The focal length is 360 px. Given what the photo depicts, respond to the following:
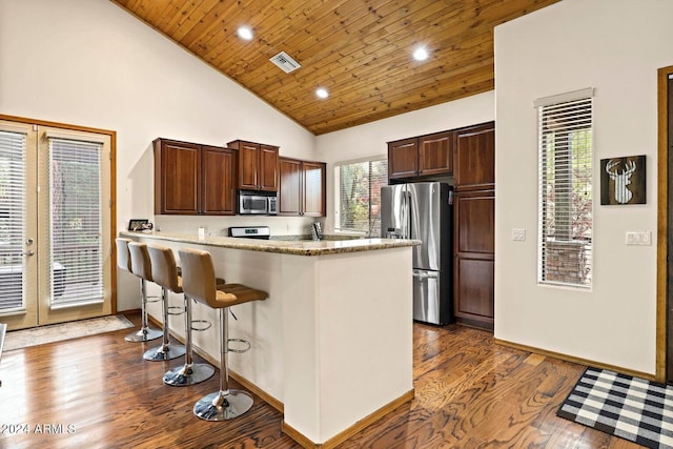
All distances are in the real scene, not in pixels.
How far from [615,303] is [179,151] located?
5.04m

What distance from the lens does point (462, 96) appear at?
479 cm

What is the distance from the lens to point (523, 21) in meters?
3.39

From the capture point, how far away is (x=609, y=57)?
9.57ft

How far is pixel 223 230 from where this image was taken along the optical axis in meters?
5.63

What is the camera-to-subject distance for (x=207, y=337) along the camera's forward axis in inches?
124

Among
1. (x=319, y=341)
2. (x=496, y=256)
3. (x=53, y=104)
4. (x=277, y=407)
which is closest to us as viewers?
(x=319, y=341)

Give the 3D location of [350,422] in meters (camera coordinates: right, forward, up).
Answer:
(0.08, 2.09, -1.14)

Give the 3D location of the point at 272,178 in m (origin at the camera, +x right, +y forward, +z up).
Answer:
(-1.02, 5.82, 0.74)

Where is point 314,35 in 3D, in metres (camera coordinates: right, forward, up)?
(-0.26, 4.36, 2.28)

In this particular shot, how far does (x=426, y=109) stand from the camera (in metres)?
5.25

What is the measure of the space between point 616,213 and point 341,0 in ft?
10.6

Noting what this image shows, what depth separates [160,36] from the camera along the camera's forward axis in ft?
16.7

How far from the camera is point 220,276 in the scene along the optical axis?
294cm

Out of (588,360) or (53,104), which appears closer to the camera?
(588,360)

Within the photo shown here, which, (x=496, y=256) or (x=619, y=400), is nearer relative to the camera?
(x=619, y=400)

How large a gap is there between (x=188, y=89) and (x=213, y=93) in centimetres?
39

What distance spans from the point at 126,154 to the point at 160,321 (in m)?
2.26

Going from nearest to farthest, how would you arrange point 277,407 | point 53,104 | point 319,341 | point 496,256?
point 319,341, point 277,407, point 496,256, point 53,104

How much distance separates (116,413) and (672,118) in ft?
14.4

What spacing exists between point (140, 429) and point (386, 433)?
1452 millimetres

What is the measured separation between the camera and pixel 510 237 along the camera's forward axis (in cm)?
349

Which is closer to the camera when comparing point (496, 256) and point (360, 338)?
point (360, 338)
